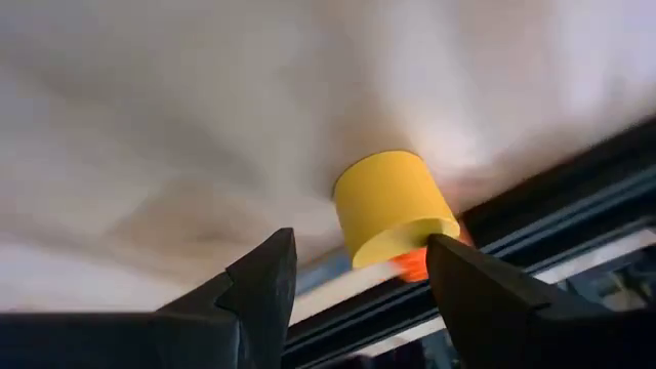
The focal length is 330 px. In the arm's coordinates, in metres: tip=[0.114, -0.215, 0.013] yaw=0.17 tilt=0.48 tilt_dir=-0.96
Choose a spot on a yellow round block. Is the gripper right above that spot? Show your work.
Yellow round block: pixel (395, 205)
Spot straight below the gripper: (364, 242)
Gap right in the image ≈ 0.008 m
Gap up in the image ≈ 0.017 m
Image right, in the arm's axes = (cos(yaw), sin(yaw)) = (cos(0.17), sin(0.17)) = (0.986, 0.169)
Image up, in the arm's axes = (-sin(yaw), cos(yaw)) = (-0.169, 0.986)
Move = gap right × image right + gap up × image up = 0.008 × (0.986, 0.169) + 0.017 × (-0.169, 0.986) = (0.005, 0.018) m
New position = tip + move = (0.114, -0.215) + (0.005, 0.018) = (0.119, -0.197) m
Length of the move = √(0.005² + 0.018²) = 0.019 m
Lined up (within 0.02 m)? 0.019 < 0.02, so yes
